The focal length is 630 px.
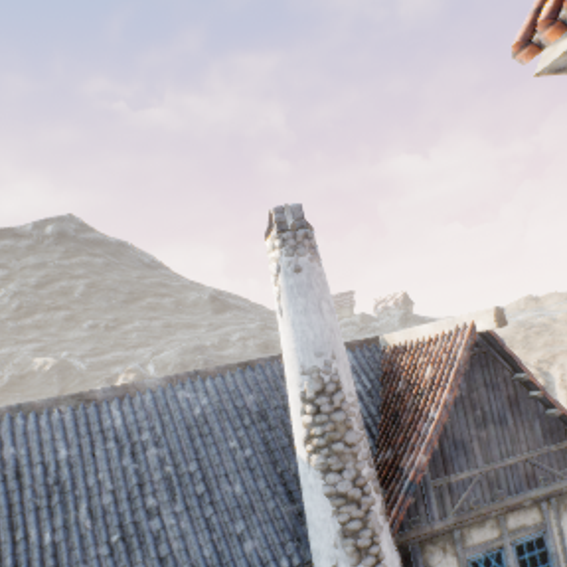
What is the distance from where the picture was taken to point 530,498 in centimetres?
976

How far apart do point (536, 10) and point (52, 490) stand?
8.87 meters

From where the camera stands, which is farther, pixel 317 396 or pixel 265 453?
pixel 265 453

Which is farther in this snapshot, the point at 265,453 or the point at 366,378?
the point at 366,378

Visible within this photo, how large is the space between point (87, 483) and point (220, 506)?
2.02 metres

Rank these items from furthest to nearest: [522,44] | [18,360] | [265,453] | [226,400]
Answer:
[18,360], [226,400], [265,453], [522,44]

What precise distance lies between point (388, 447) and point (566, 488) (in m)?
3.05

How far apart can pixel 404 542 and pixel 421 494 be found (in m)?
0.74

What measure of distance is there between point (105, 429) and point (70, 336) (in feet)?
243

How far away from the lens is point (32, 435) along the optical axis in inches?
390

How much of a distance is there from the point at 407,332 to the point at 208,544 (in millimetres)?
5179

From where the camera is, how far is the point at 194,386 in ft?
36.5

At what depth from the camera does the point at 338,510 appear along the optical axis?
8321mm

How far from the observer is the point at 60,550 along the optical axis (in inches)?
336

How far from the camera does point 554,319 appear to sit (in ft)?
206

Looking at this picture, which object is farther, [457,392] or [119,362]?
[119,362]

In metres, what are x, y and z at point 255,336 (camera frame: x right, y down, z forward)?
(-3.34, 6.86, 77.83)

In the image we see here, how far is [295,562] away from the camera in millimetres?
8776

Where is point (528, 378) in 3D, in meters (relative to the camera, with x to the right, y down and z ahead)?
(3.91, 1.54, 9.92)

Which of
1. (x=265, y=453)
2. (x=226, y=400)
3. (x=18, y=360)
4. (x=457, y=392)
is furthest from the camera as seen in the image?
(x=18, y=360)

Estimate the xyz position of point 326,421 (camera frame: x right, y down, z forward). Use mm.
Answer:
(602, 1921, 8545)

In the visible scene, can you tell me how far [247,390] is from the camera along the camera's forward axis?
11153 mm

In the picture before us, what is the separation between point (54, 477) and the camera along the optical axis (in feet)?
30.8
